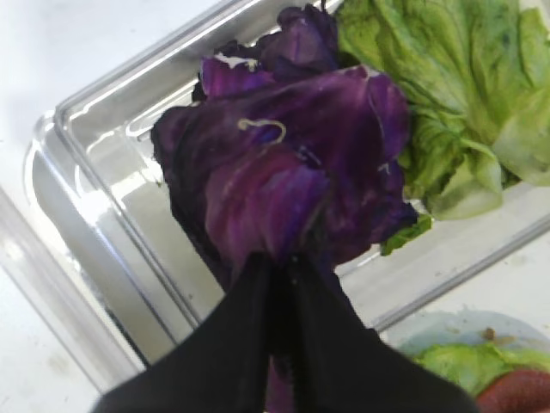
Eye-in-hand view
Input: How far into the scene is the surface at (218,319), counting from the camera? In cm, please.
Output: 8.2 cm
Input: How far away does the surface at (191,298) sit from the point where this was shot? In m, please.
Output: 0.205 m
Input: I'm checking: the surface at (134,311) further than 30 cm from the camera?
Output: no
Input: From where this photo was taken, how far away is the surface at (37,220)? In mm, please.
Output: 198 mm
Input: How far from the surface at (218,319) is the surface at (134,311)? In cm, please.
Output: 13.8 cm
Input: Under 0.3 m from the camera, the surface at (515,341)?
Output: yes
